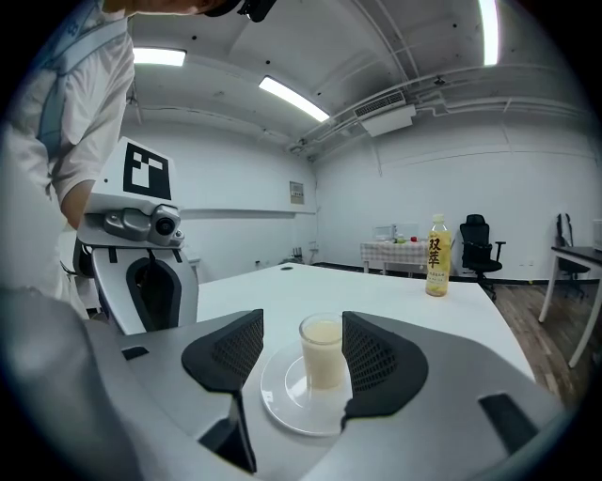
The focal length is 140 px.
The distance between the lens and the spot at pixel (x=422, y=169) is 1.9 meters.
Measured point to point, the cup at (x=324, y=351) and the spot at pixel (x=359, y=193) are 3.3 meters apart.
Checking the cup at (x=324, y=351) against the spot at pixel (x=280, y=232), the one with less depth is the cup at (x=324, y=351).
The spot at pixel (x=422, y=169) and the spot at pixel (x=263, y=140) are 3.2 meters apart.
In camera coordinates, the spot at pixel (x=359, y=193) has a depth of 2.9 meters.
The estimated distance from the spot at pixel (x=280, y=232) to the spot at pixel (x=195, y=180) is 1.9 meters.
